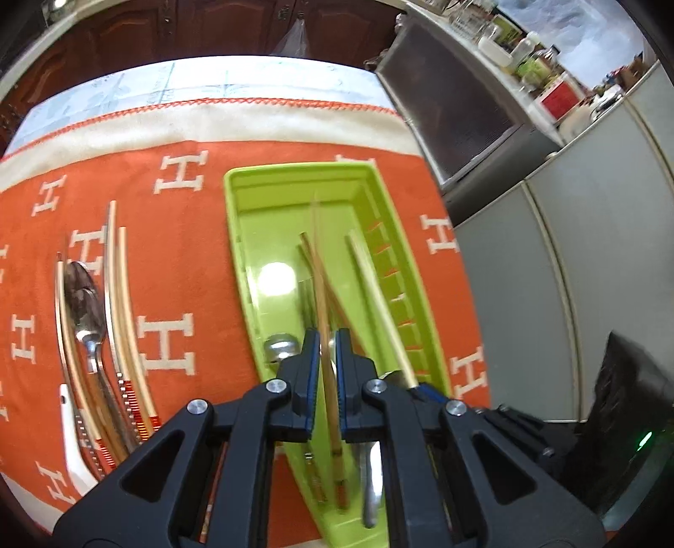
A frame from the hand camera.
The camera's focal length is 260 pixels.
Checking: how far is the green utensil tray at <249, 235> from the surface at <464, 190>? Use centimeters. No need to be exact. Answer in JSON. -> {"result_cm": 58}
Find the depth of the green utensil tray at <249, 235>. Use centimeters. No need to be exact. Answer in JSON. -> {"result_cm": 20}
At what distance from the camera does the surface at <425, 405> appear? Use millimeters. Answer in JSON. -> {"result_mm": 72}
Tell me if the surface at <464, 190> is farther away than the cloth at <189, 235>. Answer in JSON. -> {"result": true}
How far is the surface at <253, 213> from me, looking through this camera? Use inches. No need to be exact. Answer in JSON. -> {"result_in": 8}
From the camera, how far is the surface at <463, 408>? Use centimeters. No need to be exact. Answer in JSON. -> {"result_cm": 6}
